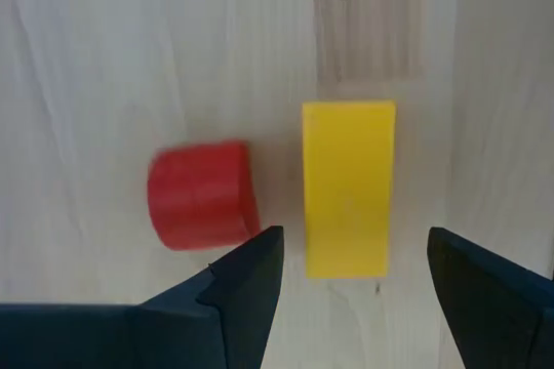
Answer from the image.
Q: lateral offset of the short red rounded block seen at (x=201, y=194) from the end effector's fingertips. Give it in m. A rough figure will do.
0.05 m to the left.
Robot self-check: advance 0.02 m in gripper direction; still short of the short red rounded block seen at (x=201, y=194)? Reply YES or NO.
NO.
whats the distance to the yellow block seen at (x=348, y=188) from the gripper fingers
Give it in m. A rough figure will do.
0.02 m.
